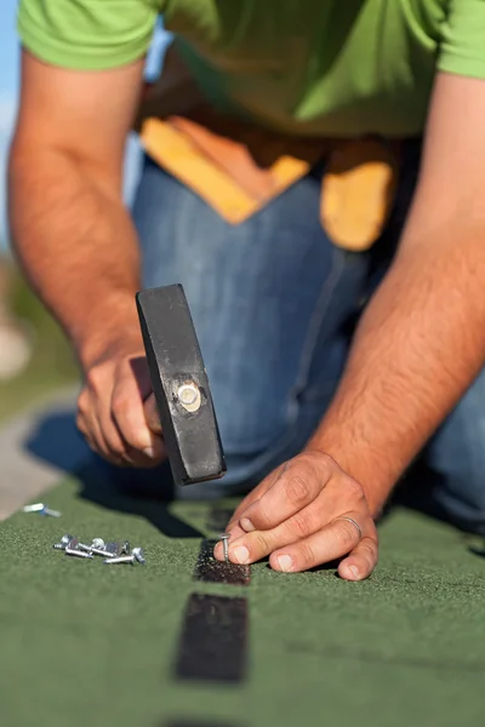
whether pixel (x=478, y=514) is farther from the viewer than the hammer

yes

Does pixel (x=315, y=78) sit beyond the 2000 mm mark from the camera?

no

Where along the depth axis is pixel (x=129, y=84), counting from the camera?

around 1142 mm

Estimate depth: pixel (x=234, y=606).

around 773 mm

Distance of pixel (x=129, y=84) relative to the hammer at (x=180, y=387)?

around 402 mm

